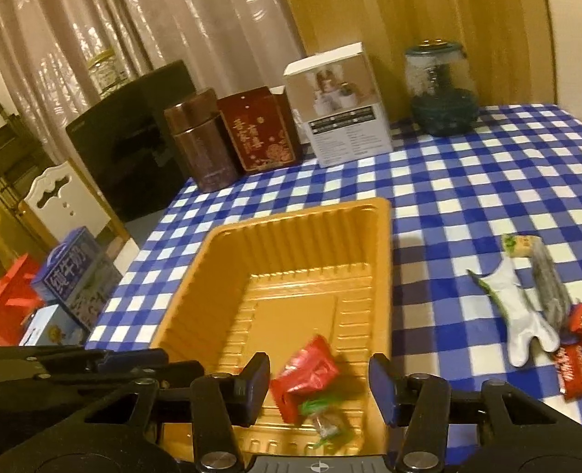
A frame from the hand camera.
depth reading for the green-wrapped candy at pixel (327, 418) = 23.0 cm.
the dark packet at pixel (550, 289) range from camera = 21.1 cm.
point (191, 45) distance from lens = 138.2 cm.
viewer distance to point (134, 91) = 76.3 cm.
Euclidean distance point (191, 45) to the dark packet at pixel (550, 289) = 164.0 cm.
the green-wrapped candy at pixel (327, 418)–point (48, 138) distance = 228.9 cm.
distance camera to point (48, 138) = 171.1 cm.
